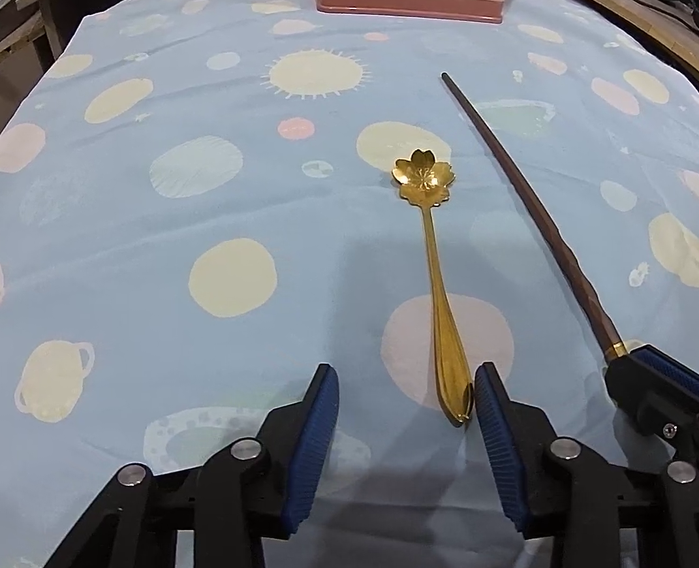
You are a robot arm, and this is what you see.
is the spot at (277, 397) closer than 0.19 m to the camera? Yes
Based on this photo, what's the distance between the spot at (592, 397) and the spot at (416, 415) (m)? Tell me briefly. Looks like 0.067 m.
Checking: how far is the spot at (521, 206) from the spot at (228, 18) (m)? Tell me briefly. Looks like 0.301 m.
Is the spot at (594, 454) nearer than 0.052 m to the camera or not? No
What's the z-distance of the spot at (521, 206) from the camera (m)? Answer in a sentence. The spot at (521, 206) sits about 0.175 m away.
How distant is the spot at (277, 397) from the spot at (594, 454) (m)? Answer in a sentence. I'd say 0.095 m.
